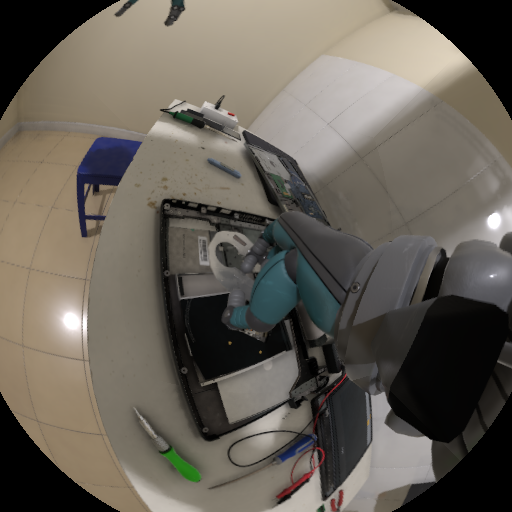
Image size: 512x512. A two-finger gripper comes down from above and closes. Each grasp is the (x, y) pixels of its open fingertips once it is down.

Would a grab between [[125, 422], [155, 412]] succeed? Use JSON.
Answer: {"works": false, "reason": "off_balance"}

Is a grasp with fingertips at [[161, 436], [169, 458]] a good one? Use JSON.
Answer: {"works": false, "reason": "too_narrow"}

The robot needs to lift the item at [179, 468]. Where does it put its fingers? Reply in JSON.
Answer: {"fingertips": [[152, 454], [179, 441]]}

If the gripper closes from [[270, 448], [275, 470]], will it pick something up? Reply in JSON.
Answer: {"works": true}

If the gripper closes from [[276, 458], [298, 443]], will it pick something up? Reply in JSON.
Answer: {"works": false, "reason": "too_narrow"}

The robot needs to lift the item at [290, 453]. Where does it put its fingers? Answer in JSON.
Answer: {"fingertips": [[283, 443], [292, 457]]}

